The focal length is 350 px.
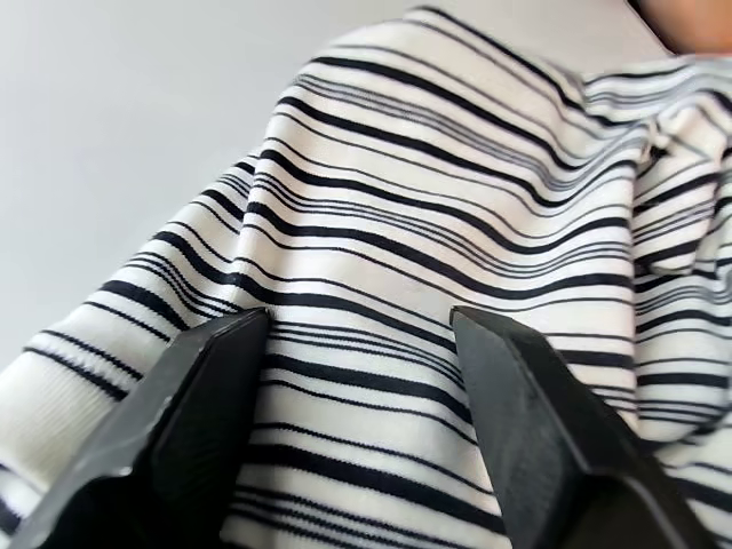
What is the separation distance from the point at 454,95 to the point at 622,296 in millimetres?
93

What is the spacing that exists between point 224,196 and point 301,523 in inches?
3.54

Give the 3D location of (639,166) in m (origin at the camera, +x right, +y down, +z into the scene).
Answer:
(0.103, -0.048, 0.130)

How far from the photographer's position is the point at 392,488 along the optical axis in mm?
78

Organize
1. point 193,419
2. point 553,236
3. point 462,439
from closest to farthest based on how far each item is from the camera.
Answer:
point 193,419
point 462,439
point 553,236

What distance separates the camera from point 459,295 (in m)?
0.11

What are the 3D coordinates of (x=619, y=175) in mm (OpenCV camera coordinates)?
(91, -43, 124)

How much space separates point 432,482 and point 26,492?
80 millimetres

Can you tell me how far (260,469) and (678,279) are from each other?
5.55 inches

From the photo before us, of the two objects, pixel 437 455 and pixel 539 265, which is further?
pixel 539 265

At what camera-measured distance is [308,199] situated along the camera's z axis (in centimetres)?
11.1

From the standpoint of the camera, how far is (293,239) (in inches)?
4.19

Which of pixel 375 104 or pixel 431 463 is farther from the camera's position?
pixel 375 104

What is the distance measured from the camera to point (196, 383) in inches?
2.40

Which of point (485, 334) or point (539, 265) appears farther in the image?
point (539, 265)

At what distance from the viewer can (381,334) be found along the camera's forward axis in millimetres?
95

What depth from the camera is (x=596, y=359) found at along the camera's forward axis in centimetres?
9.4

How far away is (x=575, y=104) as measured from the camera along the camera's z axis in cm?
15.3

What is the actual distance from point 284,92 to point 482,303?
99 mm

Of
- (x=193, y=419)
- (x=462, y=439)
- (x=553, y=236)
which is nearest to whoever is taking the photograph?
(x=193, y=419)

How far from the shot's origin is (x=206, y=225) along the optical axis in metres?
0.10

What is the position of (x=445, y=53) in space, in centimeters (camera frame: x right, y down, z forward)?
(3.1, -9.3, 13.3)
